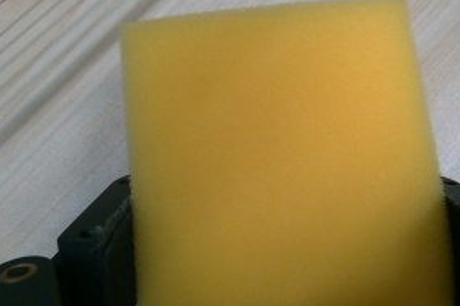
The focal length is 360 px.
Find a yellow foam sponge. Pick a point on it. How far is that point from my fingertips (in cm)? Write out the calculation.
Where the fingertips would meet: at (280, 192), depth ≈ 11.4 cm
Yellow foam sponge: at (280, 185), depth ≈ 7.5 cm
Forward = object depth - fingertip depth = 7.5 - 11.4 = -3.9 cm
Right of the fingertips ≈ -0.3 cm
Down from the fingertips ≈ -0.4 cm
Distance = √(forward² + right² + down²) = √((-3.9)² + (-0.3)² + (-0.4)²) = 3.9 cm
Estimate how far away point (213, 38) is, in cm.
7.8
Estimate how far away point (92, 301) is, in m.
0.066
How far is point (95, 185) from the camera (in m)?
0.109
